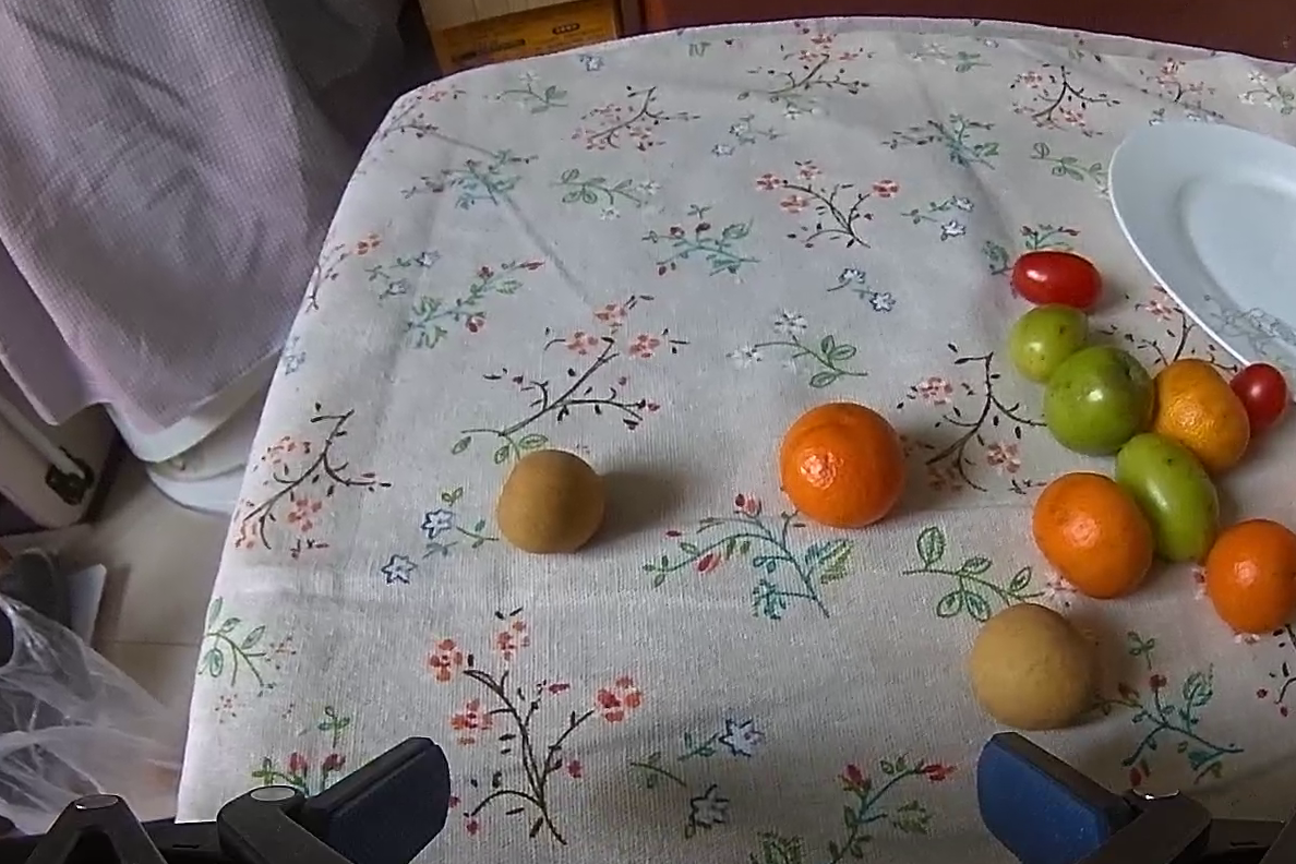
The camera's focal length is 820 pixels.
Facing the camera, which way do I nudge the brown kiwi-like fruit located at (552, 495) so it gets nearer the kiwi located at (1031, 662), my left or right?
left
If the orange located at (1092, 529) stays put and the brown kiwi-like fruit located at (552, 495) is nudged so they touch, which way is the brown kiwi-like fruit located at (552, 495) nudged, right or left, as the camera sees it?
right
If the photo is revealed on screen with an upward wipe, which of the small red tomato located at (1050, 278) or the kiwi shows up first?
the kiwi
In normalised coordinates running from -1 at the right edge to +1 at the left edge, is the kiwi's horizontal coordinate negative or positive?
negative
